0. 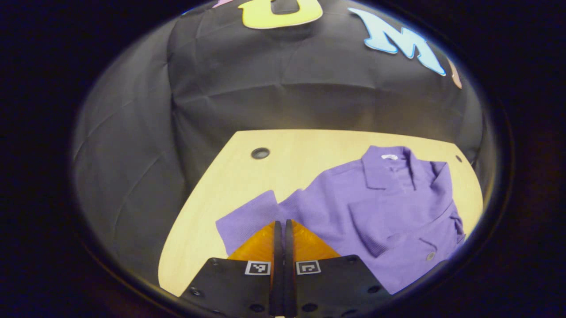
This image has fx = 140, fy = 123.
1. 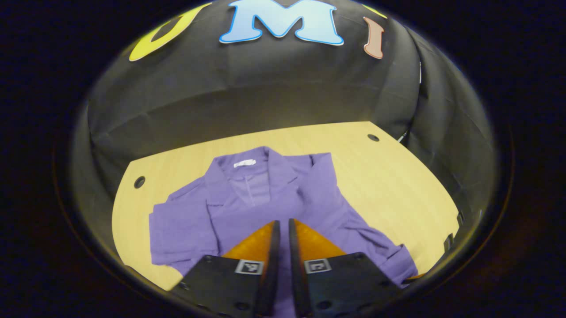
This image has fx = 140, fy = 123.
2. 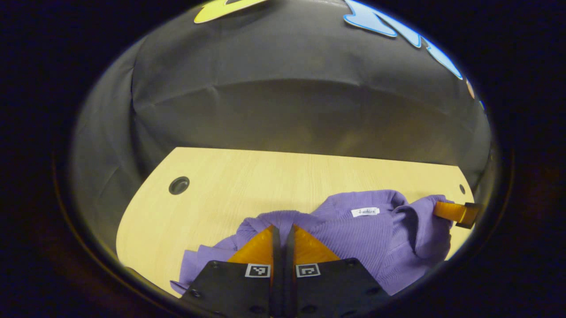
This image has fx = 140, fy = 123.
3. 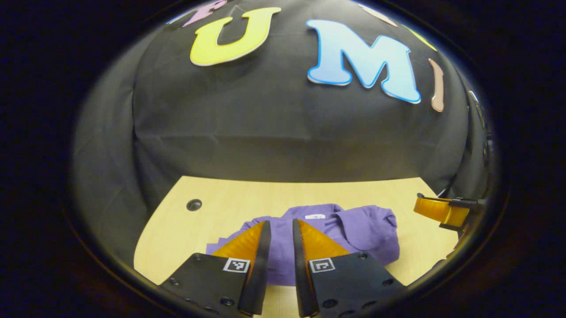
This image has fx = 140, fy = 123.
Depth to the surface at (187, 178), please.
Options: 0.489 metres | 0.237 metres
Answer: 0.489 metres
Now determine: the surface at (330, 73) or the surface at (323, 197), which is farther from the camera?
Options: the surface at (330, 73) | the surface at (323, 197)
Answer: the surface at (323, 197)
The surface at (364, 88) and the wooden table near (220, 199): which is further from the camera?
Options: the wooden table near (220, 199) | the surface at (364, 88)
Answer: the wooden table near (220, 199)
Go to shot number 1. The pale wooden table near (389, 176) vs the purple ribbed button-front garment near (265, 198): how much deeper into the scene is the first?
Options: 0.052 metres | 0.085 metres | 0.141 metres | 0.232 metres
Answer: 0.052 metres
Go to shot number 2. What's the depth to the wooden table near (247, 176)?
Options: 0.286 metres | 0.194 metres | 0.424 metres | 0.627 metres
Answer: 0.286 metres
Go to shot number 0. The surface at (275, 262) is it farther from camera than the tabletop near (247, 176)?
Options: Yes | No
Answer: No
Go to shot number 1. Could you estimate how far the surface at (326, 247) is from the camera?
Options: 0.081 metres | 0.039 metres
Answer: 0.081 metres
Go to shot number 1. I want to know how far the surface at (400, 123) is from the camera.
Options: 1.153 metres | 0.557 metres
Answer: 0.557 metres
